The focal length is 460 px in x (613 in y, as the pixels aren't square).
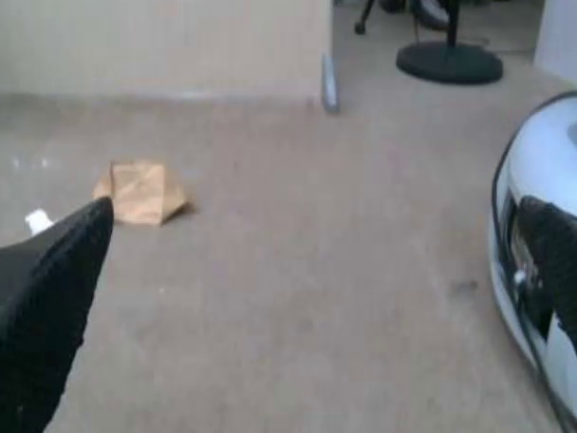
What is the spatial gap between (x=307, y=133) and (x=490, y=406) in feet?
2.59

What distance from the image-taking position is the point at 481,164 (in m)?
1.10

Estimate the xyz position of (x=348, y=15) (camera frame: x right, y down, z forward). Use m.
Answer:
(0.334, -0.838, 2.602)

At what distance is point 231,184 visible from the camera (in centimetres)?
101.2

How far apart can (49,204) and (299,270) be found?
58.6cm

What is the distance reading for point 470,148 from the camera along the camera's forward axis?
1.18m

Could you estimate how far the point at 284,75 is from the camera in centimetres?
153.4

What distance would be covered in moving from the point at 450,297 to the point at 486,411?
17.5 centimetres

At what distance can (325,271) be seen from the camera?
76.9cm

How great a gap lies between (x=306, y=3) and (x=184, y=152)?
1.865 ft

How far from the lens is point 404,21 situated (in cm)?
256.0

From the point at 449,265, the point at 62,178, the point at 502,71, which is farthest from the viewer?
the point at 502,71

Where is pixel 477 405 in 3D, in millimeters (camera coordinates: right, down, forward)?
(227, 171, 567)

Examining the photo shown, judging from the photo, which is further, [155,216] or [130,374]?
[155,216]

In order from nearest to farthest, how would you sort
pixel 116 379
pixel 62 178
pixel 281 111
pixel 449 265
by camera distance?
1. pixel 116 379
2. pixel 449 265
3. pixel 62 178
4. pixel 281 111

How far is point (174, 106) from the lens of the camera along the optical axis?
1.44 meters

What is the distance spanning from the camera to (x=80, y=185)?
105.3 centimetres

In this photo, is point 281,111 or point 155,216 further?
point 281,111

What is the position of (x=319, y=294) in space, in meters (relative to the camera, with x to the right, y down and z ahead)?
(0.047, 0.091, 0.723)

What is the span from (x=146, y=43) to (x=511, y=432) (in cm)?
135.3

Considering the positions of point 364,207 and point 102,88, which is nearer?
point 364,207

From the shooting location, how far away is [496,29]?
2.39m

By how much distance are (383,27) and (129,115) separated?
4.925 ft
